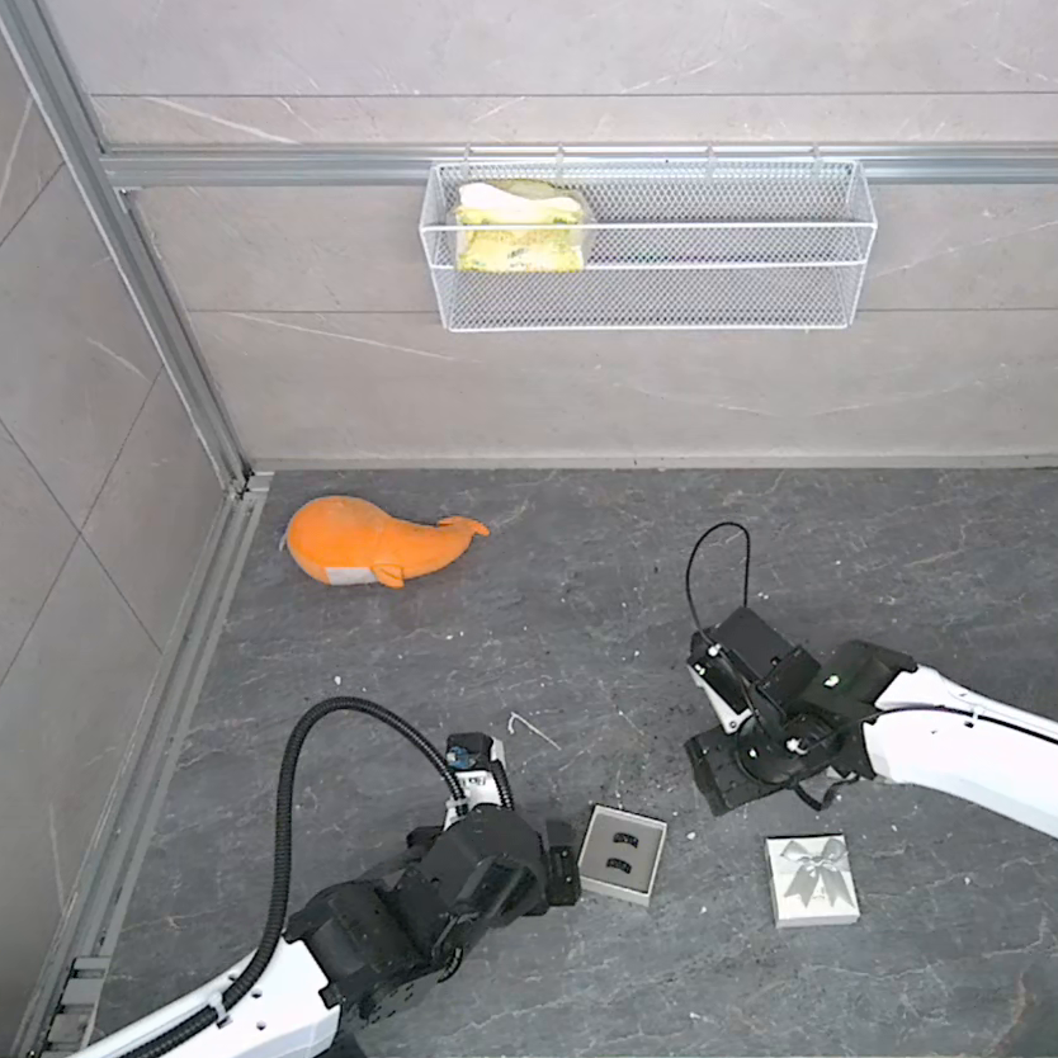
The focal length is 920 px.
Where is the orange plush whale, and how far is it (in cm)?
(349, 542), 105.6 cm
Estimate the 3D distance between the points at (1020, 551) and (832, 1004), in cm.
59.9
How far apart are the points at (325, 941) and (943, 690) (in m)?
0.414
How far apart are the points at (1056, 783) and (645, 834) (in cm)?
46.2
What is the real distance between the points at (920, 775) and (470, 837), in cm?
29.3
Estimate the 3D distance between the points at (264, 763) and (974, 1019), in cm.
72.4
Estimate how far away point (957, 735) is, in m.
0.548
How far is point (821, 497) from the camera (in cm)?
119.6
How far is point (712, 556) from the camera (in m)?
1.134
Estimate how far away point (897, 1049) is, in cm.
79.2
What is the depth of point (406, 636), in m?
1.065
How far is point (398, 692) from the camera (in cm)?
101.7
